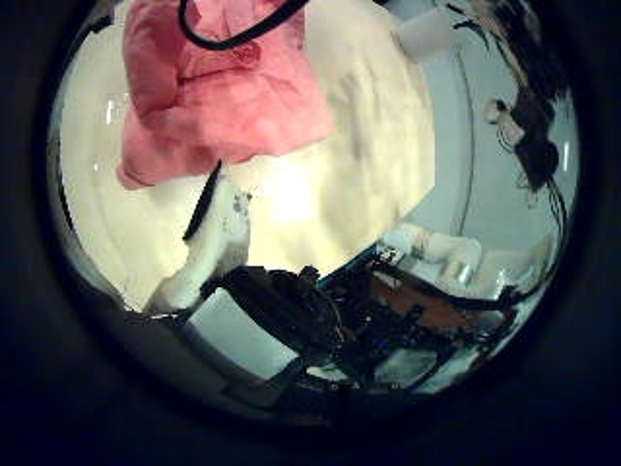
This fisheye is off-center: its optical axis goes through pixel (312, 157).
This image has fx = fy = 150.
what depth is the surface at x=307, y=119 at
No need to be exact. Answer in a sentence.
I'd estimate 181 mm.
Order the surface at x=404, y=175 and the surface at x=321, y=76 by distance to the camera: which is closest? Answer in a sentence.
The surface at x=321, y=76 is closer to the camera.
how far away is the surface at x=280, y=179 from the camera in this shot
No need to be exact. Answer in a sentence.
It's 220 mm away.
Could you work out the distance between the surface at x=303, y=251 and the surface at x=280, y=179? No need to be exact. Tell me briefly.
Just about 148 mm.
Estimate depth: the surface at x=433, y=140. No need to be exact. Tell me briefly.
Depth: 522 mm.
